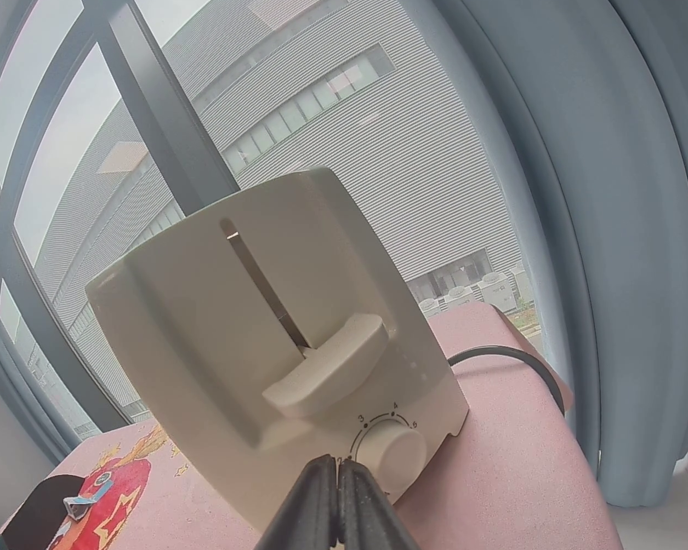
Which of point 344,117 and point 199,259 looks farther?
point 344,117

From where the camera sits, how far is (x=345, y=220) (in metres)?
0.122

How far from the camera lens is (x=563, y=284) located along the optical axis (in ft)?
1.232

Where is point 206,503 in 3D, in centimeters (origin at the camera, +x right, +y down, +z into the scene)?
(-11.0, 17.8, 16.6)

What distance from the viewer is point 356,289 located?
0.120 metres

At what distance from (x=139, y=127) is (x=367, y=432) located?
31.97 inches

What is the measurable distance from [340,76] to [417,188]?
0.949 ft

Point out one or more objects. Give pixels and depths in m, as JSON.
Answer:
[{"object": "lever", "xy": [329, 378], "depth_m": 0.084}, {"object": "dial", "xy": [388, 456], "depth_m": 0.095}]

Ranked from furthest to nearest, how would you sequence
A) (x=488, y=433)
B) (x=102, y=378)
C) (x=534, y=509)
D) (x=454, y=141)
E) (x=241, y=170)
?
(x=102, y=378) > (x=241, y=170) > (x=454, y=141) > (x=488, y=433) > (x=534, y=509)

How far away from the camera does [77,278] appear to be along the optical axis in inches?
38.85

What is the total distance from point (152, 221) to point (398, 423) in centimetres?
96.2

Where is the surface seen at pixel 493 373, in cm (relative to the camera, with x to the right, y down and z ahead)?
(10.0, 6.3, 16.8)

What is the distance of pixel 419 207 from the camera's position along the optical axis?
60.2 cm

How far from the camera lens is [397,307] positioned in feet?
0.414

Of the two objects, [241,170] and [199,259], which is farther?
[241,170]

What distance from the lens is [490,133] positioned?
334 mm

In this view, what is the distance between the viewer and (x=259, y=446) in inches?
3.28

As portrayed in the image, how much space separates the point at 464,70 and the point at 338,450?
42.2 centimetres
